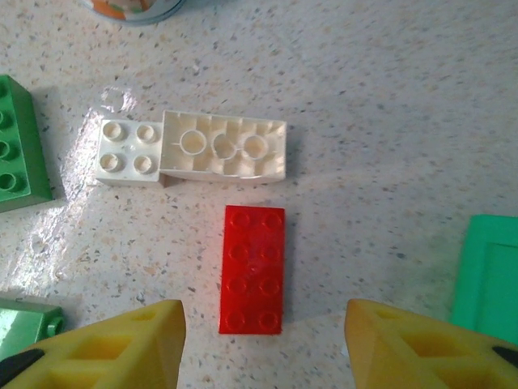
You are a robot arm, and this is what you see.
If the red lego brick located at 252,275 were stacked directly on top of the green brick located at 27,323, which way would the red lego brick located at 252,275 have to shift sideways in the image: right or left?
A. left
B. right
A. left
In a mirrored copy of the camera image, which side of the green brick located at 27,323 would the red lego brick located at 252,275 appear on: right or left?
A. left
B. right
A. left
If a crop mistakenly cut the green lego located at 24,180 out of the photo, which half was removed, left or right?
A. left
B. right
A. left
